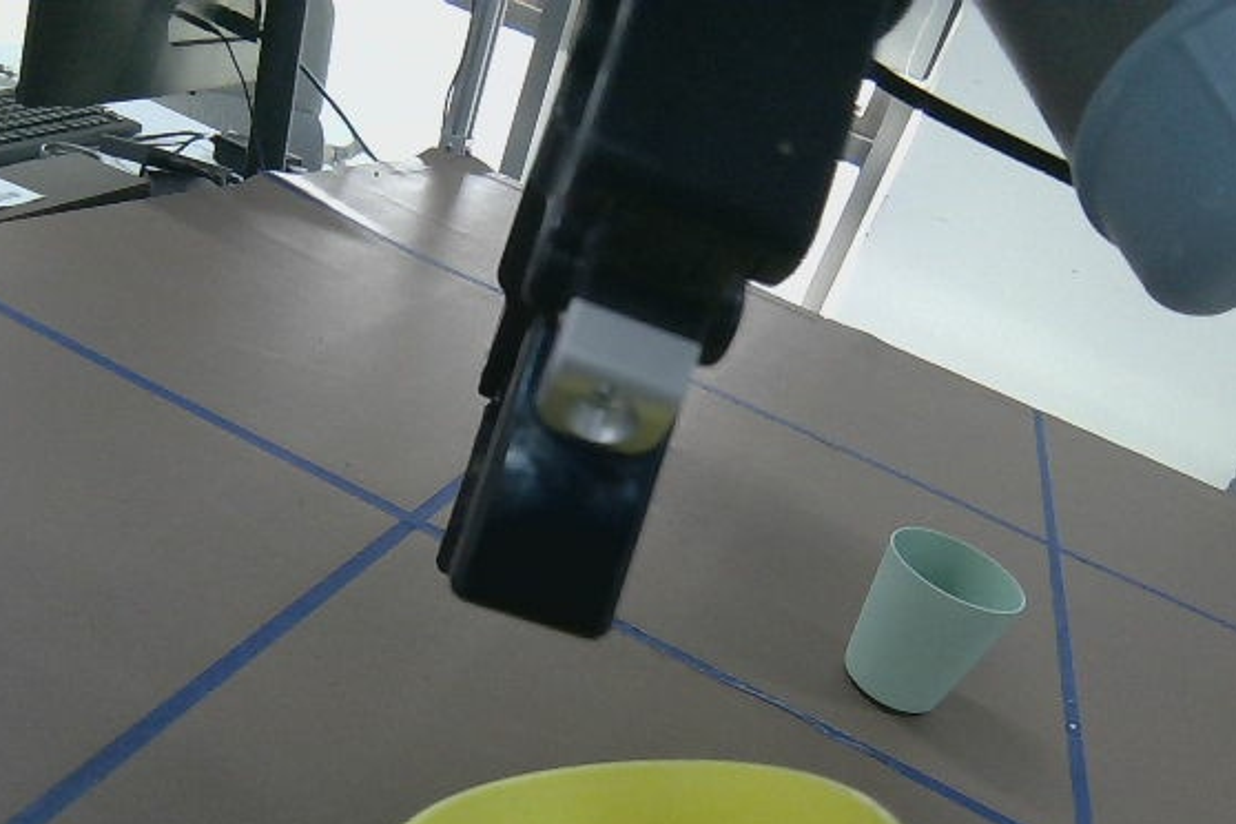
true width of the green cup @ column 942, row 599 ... 6.7 centimetres
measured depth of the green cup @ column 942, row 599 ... 53.4 centimetres
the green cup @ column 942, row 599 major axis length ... 10.4 centimetres
